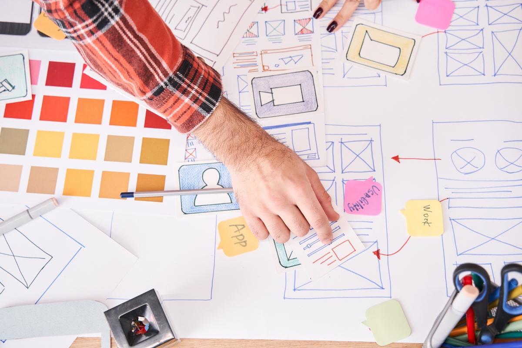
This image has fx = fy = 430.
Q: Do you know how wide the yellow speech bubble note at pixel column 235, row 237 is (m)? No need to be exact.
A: 0.06 metres
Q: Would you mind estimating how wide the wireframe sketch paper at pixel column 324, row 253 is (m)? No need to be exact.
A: 0.08 metres
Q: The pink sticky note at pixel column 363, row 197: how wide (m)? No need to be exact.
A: 0.05 metres
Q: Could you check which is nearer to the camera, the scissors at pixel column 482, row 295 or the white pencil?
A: the scissors
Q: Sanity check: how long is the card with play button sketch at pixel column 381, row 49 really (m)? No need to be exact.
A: 0.10 metres
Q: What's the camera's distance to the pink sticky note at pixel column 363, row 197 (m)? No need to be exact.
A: 0.57 metres
